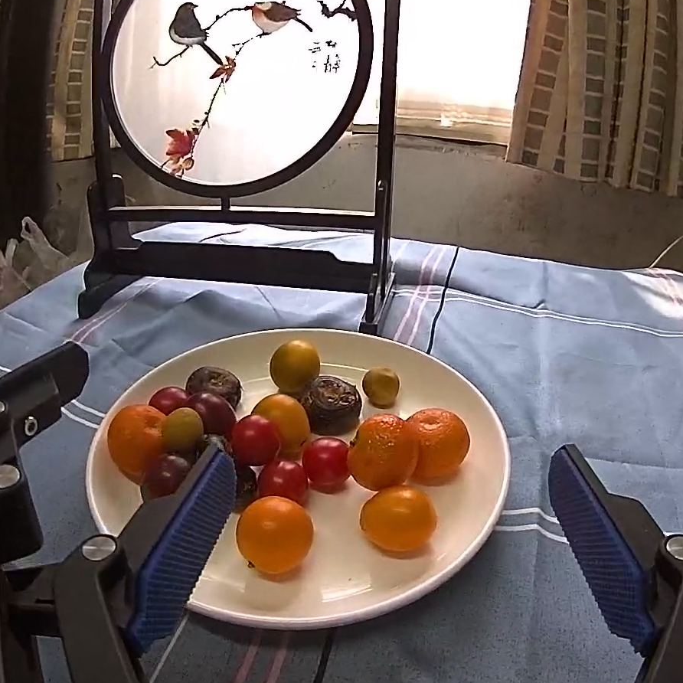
Which way would you flick the orange fruit located at column 273, row 529, left or right from the camera's view, to widen its gap to the tangerine located at column 383, row 453?
Left
If the orange fruit located at column 273, row 529 slid steadily rightward across the picture while the tangerine located at column 383, row 453 stayed put, would their side-to-side gap shrink at first?
Yes
